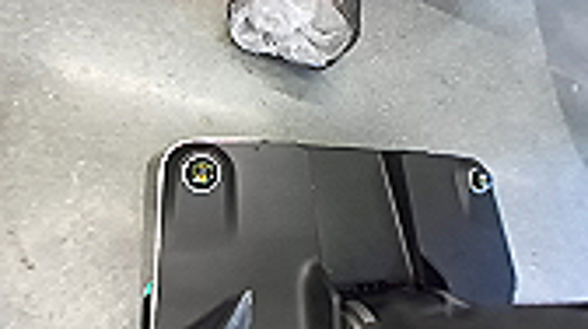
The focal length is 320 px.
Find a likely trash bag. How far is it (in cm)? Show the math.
Position in the image: (288, 33)
Edge pixels: (232, 35), (355, 35)
Size in the image = 355 - 232 = 123 px
Physical size: about 28.8 cm
Distance from the camera = focal length * physical size / size in the image = 320 * 28.8 / 123 = 74.9 cm
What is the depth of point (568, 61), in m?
1.41
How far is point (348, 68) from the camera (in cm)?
95.9
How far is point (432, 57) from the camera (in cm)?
109.9
